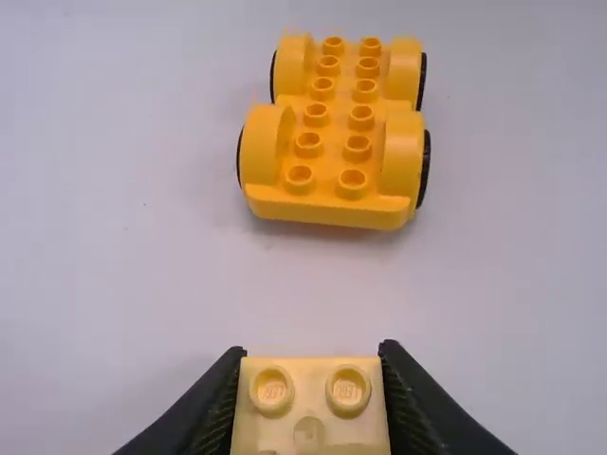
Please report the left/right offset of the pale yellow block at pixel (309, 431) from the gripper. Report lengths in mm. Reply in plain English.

Something like 1 millimetre left.

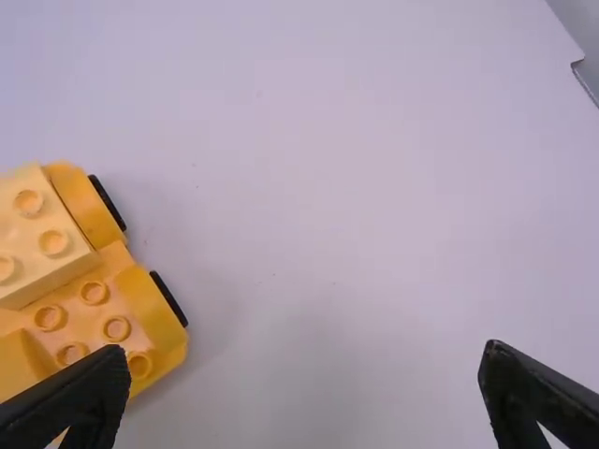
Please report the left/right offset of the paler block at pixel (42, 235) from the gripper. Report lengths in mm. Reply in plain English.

Something like 84 millimetres left.

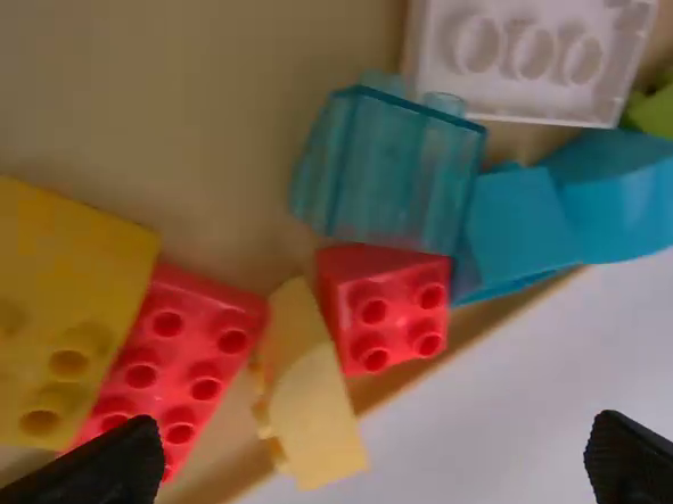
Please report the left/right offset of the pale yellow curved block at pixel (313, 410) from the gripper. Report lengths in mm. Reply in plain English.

Something like 16 millimetres left.

